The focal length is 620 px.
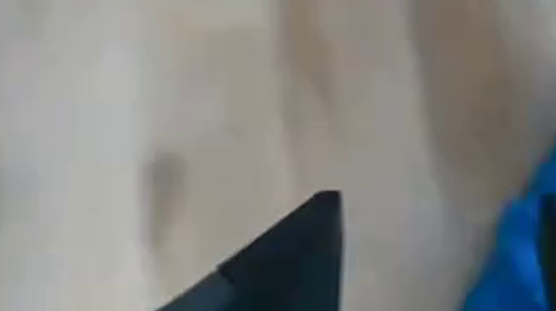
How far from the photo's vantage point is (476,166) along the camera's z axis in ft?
0.600

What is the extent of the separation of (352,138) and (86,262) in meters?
0.084

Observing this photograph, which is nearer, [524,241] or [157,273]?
[524,241]

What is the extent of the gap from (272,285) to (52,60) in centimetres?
15.7

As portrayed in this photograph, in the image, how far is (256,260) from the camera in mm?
80

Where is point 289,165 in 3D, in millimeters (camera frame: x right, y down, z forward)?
(4, 3, 190)

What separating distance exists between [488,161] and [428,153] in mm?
18

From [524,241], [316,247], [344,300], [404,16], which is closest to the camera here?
[316,247]

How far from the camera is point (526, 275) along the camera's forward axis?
14.9cm

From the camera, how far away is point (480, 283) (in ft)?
0.516

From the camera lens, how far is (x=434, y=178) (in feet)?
0.602

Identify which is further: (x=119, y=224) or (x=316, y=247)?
(x=119, y=224)

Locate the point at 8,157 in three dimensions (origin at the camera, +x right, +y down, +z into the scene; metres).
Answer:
(-0.078, 0.000, 0.199)

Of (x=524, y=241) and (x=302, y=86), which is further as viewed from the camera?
(x=302, y=86)

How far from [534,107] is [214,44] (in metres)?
0.104

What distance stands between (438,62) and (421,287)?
71mm

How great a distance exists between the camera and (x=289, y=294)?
71 mm

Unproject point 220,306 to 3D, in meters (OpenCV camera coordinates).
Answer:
(-0.006, 0.016, 0.069)

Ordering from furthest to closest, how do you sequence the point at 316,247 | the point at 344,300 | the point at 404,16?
the point at 404,16 → the point at 344,300 → the point at 316,247

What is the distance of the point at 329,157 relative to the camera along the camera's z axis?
189mm

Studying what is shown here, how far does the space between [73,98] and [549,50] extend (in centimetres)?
15.2

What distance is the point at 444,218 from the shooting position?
0.590 feet

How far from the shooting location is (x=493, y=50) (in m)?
0.192
